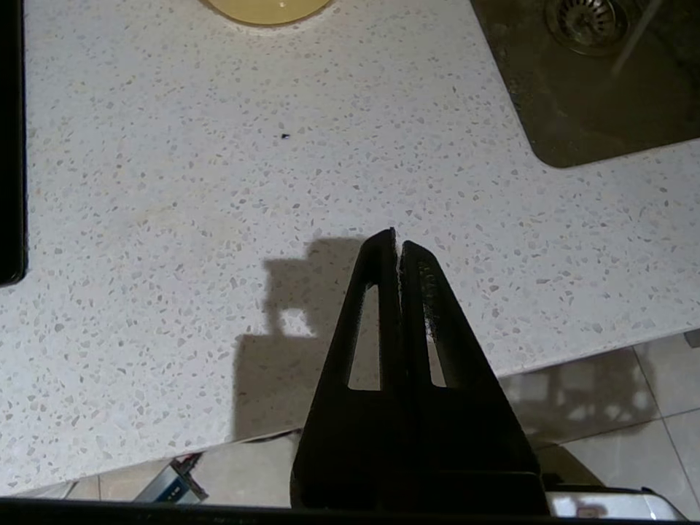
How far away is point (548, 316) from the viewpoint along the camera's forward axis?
241 mm

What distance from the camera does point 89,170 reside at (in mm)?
276

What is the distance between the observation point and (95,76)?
0.297 m

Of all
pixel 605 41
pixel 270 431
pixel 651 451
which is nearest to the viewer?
pixel 270 431

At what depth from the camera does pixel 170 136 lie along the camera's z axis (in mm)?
281

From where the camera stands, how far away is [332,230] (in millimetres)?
258

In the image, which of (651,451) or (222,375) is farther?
(651,451)

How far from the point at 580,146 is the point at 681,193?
0.059 metres

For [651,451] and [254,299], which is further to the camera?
[651,451]

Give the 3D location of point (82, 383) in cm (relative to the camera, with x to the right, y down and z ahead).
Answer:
(-13.6, 6.2, 23.8)

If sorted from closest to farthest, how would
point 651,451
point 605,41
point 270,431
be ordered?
point 270,431 < point 605,41 < point 651,451

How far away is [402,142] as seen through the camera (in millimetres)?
274

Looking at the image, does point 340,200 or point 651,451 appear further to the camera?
point 651,451

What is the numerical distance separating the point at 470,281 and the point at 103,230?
204 millimetres

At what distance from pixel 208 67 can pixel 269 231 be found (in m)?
0.120

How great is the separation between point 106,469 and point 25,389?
61mm

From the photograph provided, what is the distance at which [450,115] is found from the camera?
279 mm

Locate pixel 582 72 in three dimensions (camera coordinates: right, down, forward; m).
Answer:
(0.139, -0.114, 0.283)

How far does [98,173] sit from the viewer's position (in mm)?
275

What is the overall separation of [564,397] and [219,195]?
880 mm

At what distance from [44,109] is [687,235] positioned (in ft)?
1.249

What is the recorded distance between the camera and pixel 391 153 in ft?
0.892

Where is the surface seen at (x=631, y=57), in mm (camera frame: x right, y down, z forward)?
(170, -123, 285)
